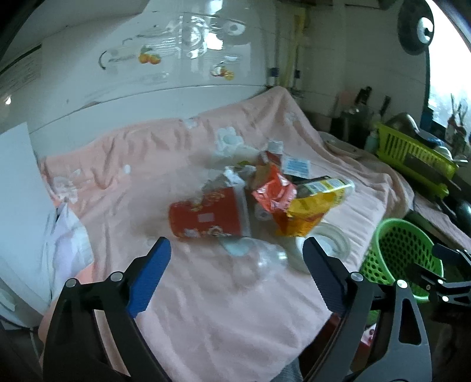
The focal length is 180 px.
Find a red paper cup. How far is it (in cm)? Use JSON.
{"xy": [221, 212], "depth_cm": 24.8}
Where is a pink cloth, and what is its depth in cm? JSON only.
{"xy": [206, 329], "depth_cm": 16.1}
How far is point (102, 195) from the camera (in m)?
0.355
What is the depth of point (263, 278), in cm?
22.6
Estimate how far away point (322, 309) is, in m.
0.180
